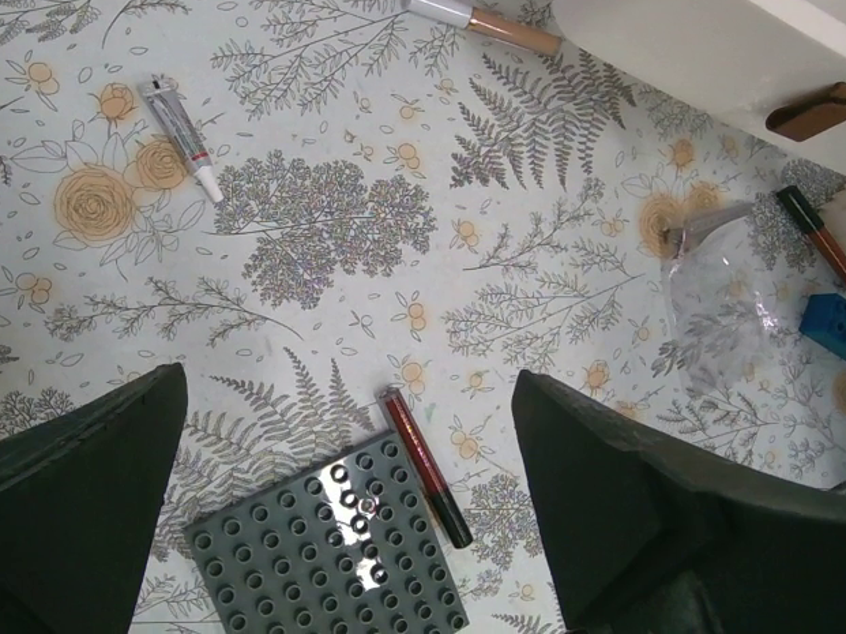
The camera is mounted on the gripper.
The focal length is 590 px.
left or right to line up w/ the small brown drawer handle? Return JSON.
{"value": "right"}
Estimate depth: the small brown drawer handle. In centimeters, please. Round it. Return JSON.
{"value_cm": 29}
